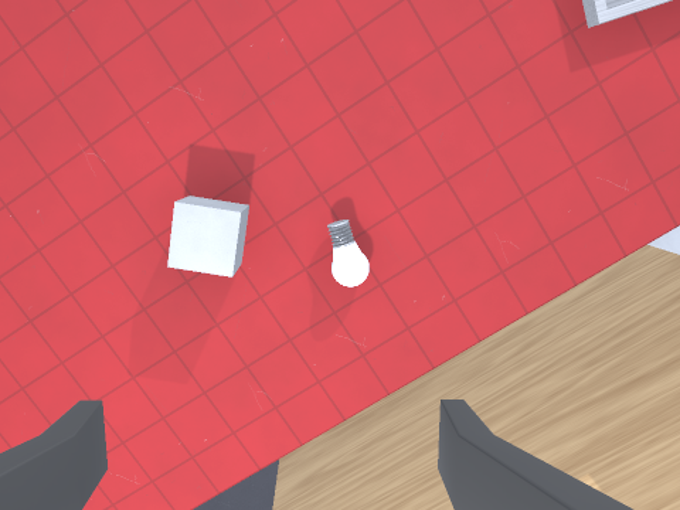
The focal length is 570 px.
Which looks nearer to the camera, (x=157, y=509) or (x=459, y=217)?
(x=459, y=217)

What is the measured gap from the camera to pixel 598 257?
442 mm

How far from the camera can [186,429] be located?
460mm

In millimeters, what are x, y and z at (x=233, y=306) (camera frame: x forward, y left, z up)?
(441, 83, -40)

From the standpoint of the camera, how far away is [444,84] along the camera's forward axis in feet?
1.358

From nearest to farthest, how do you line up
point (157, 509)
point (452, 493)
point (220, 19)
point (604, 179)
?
1. point (452, 493)
2. point (220, 19)
3. point (604, 179)
4. point (157, 509)

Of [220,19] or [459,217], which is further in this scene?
[459,217]

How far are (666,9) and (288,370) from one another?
1.227ft

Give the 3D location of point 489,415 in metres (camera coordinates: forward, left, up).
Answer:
(0.959, -0.244, -0.264)

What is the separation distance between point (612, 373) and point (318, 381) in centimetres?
60.6

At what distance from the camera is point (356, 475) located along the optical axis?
1.022 meters

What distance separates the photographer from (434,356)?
1.488 ft

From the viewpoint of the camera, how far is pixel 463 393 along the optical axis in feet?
3.498

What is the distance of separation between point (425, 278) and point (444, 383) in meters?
0.750

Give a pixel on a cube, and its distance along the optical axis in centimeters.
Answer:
[207,235], 38.4 centimeters

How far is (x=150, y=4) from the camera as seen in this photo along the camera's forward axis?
1.302ft

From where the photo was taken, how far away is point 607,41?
41.2 cm

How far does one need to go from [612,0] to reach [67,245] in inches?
16.92

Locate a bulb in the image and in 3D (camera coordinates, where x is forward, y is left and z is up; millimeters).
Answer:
(347,255), at (411, -5, -1)
